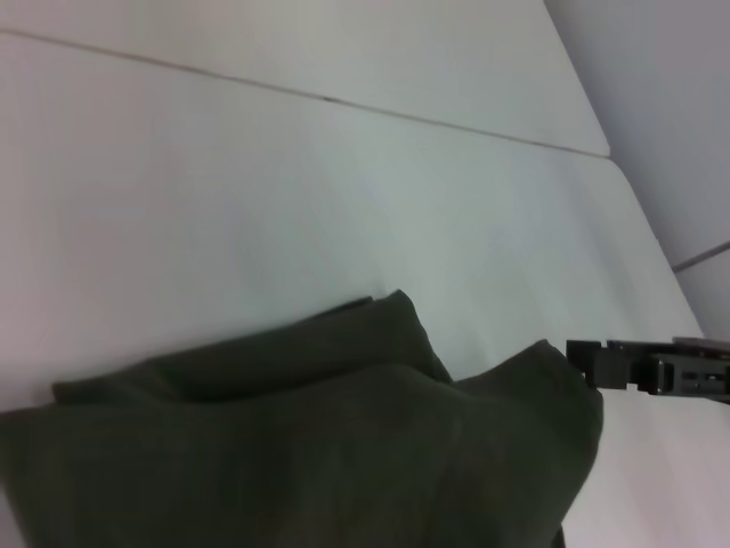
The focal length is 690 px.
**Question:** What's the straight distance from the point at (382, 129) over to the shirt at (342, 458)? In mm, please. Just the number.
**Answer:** 259

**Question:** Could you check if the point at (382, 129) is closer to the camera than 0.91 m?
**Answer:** Yes

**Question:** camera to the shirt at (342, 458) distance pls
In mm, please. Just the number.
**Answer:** 319

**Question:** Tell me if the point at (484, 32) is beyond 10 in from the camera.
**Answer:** Yes

